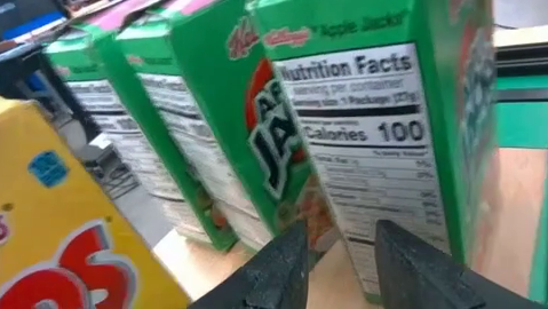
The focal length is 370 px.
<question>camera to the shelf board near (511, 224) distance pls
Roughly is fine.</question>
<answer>15 cm</answer>
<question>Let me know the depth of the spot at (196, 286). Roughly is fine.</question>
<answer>19 cm</answer>
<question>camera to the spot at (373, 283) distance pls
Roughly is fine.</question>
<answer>13 cm</answer>
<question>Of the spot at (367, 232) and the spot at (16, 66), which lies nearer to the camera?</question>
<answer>the spot at (367, 232)</answer>
